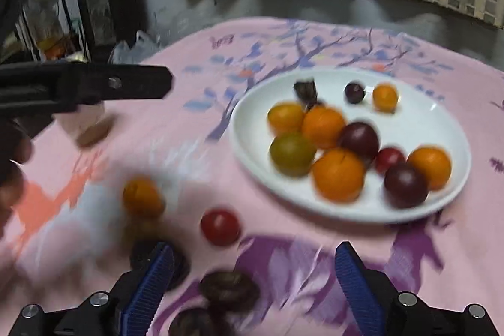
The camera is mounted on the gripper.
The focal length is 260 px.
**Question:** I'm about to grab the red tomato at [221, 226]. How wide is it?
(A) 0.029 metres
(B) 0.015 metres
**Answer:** A

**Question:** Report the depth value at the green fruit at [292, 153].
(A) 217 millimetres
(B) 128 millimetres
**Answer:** A

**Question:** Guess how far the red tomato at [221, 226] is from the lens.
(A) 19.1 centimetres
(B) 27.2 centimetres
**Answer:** A

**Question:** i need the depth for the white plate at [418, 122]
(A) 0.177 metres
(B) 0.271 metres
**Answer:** B

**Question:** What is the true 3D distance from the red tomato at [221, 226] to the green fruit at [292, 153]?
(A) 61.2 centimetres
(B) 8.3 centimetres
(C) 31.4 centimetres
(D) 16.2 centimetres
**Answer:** B

